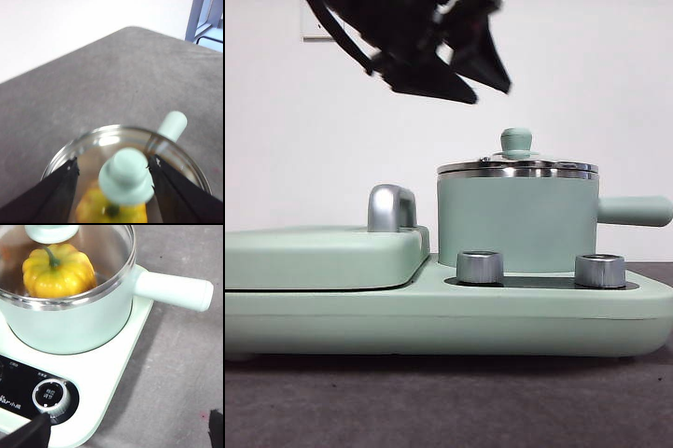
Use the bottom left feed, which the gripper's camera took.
Measured along the approach axis, the fingertips are short of the pumpkin seen at (58,270) by 8.6 inches.
For the fingertips to be even with the steamer seen at (74,321), the arm must advance 6.1 inches.
To grasp the pumpkin seen at (58,270), the jaws have to slide left.
To center the steamer seen at (74,321) on the tool axis, the gripper moves 2.0 inches left and 0.1 inches up.
In the eye-in-hand camera, the up/down gap between the gripper's aim and the pumpkin seen at (58,270) is 1.7 inches up.
